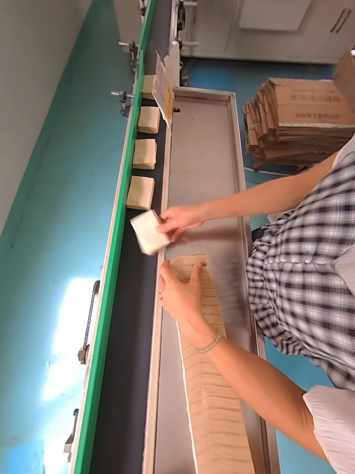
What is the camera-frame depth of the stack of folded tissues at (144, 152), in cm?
56.1
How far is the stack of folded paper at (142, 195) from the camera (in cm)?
50.6
